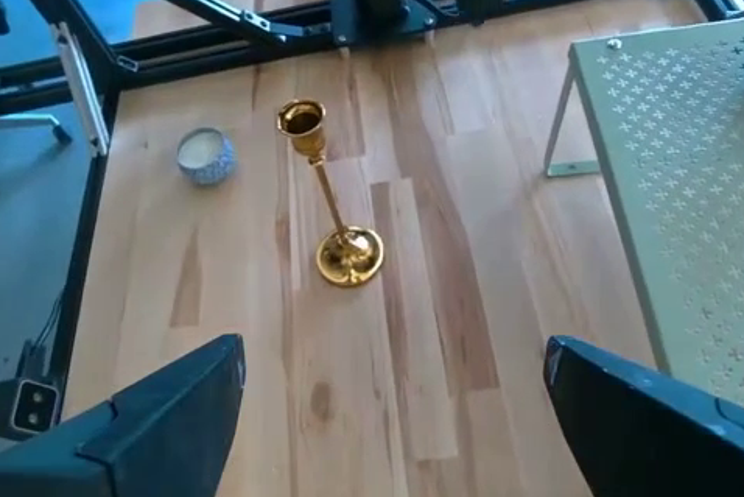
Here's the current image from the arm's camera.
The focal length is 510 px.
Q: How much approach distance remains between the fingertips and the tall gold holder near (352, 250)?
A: 36.7 cm
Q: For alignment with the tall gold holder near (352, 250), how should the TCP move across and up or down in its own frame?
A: 1.6 cm left / 10.0 cm down
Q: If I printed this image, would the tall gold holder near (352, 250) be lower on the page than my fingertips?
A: no
